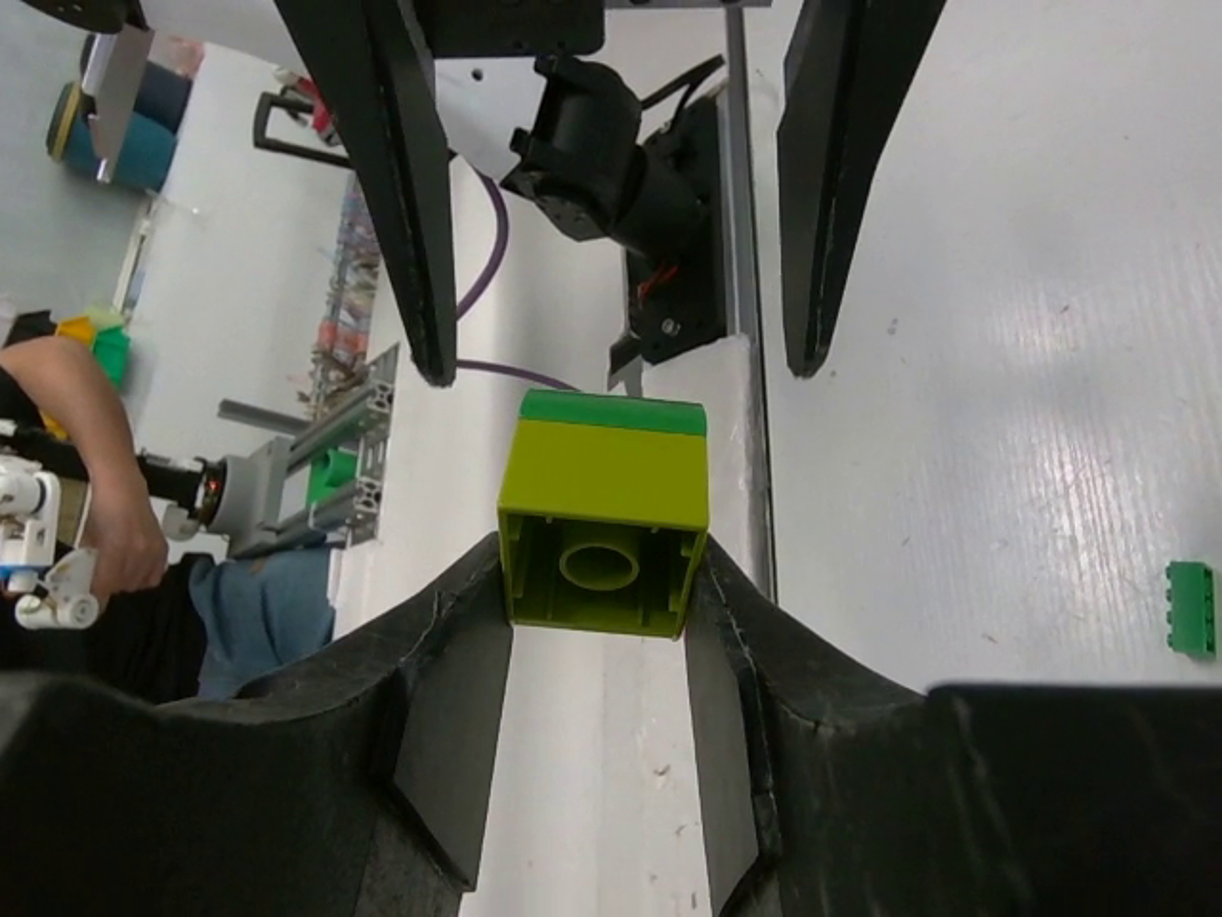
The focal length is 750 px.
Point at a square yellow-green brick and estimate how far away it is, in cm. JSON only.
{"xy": [604, 491], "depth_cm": 11.5}
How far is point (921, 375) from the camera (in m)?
0.38
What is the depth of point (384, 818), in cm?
6.8
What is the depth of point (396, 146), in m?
0.13
